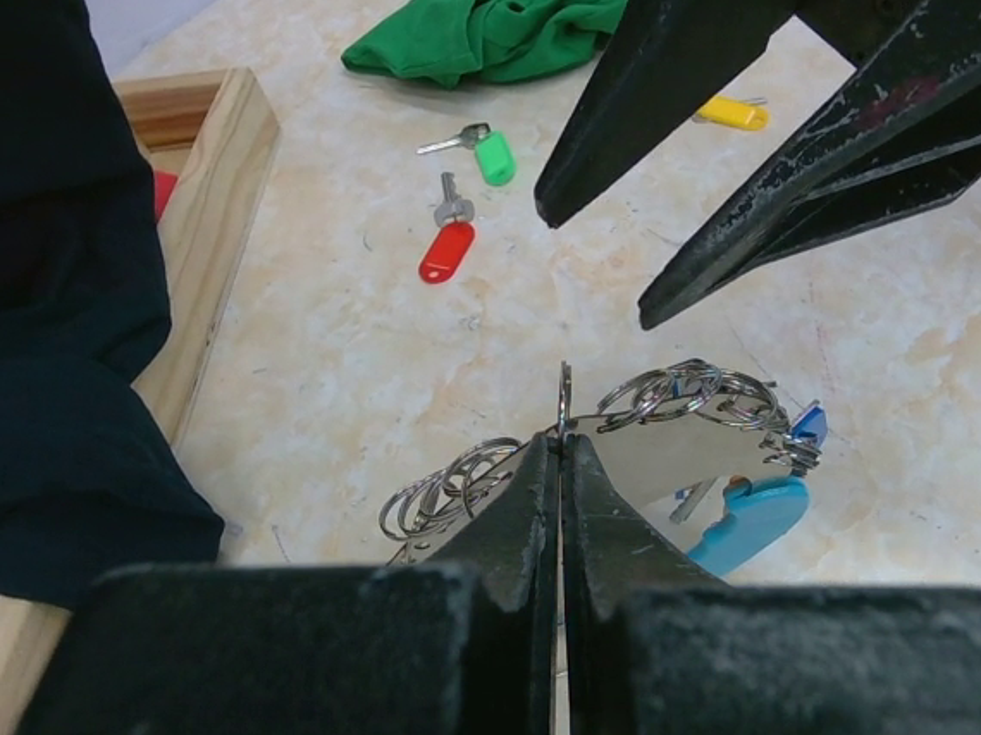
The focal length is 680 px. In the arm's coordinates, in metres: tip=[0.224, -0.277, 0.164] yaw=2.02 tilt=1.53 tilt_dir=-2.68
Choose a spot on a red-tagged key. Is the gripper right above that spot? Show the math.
Red-tagged key: pixel (453, 243)
Spot straight below the gripper: (619, 643)
Gap right in the image ≈ -0.089 m
Gap up in the image ≈ 0.228 m
Image right, in the arm's axes = (cos(yaw), sin(yaw)) = (cos(2.02), sin(2.02)) = (-0.434, 0.901)
Image up, in the arm's axes = (-sin(yaw), cos(yaw)) = (-0.901, -0.434)
Move = gap right × image right + gap up × image up = -0.089 × (-0.434, 0.901) + 0.228 × (-0.901, -0.434) = (-0.167, -0.179) m
Goal = tip + move = (0.224, -0.277) + (-0.167, -0.179) = (0.057, -0.456) m
Distance to move = √((-0.167)² + (-0.179)²) = 0.245 m
Lined up (within 0.02 m)? 0.245 ≥ 0.02, so no
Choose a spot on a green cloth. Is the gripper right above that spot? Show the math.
Green cloth: pixel (506, 16)
Spot straight below the gripper: (619, 643)
Gap right in the image ≈ -0.053 m
Gap up in the image ≈ 0.383 m
Image right, in the arm's axes = (cos(yaw), sin(yaw)) = (cos(2.02), sin(2.02)) = (-0.434, 0.901)
Image up, in the arm's axes = (-sin(yaw), cos(yaw)) = (-0.901, -0.434)
Move = gap right × image right + gap up × image up = -0.053 × (-0.434, 0.901) + 0.383 × (-0.901, -0.434) = (-0.322, -0.214) m
Goal = tip + move = (0.224, -0.277) + (-0.322, -0.214) = (-0.098, -0.491) m
Distance to move = √((-0.322)² + (-0.214)²) = 0.387 m
Lined up (within 0.02 m)? 0.387 ≥ 0.02, so no
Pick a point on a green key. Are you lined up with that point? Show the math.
Green key: pixel (491, 150)
Spot straight below the gripper: (619, 643)
Gap right in the image ≈ -0.070 m
Gap up in the image ≈ 0.307 m
Image right, in the arm's axes = (cos(yaw), sin(yaw)) = (cos(2.02), sin(2.02)) = (-0.434, 0.901)
Image up, in the arm's axes = (-sin(yaw), cos(yaw)) = (-0.901, -0.434)
Move = gap right × image right + gap up × image up = -0.070 × (-0.434, 0.901) + 0.307 × (-0.901, -0.434) = (-0.246, -0.196) m
Goal = tip + move = (0.224, -0.277) + (-0.246, -0.196) = (-0.022, -0.473) m
Distance to move = √((-0.246)² + (-0.196)²) = 0.315 m
Lined up (within 0.02 m)? 0.315 ≥ 0.02, so no
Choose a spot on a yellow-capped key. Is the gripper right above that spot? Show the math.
Yellow-capped key: pixel (725, 111)
Spot straight below the gripper: (619, 643)
Gap right in the image ≈ 0.085 m
Gap up in the image ≈ 0.331 m
Image right, in the arm's axes = (cos(yaw), sin(yaw)) = (cos(2.02), sin(2.02)) = (-0.434, 0.901)
Image up, in the arm's axes = (-sin(yaw), cos(yaw)) = (-0.901, -0.434)
Move = gap right × image right + gap up × image up = 0.085 × (-0.434, 0.901) + 0.331 × (-0.901, -0.434) = (-0.335, -0.067) m
Goal = tip + move = (0.224, -0.277) + (-0.335, -0.067) = (-0.111, -0.344) m
Distance to move = √((-0.335)² + (-0.067)²) = 0.342 m
Lined up (within 0.02 m)? 0.342 ≥ 0.02, so no
